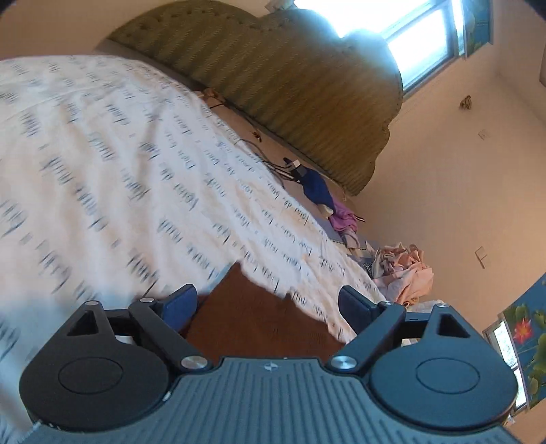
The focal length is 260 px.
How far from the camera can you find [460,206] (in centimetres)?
168.3

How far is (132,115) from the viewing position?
0.28m

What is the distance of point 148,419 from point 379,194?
2314 millimetres

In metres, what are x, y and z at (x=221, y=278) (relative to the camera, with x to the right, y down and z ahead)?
(-0.053, 0.054, 0.279)

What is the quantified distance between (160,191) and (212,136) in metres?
0.22

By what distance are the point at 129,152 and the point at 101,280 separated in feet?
0.52

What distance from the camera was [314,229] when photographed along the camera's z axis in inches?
20.84

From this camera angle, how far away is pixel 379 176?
210.9cm

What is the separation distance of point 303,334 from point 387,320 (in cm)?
26.5

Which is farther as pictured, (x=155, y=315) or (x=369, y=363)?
(x=155, y=315)

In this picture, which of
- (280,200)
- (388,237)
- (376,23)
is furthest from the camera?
(388,237)

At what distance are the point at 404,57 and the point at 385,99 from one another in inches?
12.97

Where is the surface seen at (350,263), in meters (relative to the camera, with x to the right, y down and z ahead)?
(0.211, 0.088, 0.632)

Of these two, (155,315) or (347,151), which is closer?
(155,315)

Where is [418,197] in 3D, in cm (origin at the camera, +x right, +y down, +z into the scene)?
(127.9, -27.2, 190.3)

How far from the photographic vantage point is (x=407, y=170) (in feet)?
6.48

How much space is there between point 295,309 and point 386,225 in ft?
6.39

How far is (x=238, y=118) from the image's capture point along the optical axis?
3.047ft

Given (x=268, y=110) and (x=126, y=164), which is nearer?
(x=126, y=164)

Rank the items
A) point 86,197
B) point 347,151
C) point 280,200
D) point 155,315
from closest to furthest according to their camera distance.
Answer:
1. point 155,315
2. point 86,197
3. point 280,200
4. point 347,151

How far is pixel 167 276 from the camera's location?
0.22 m

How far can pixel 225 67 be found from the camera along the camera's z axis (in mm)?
760

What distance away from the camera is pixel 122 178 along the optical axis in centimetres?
22.5
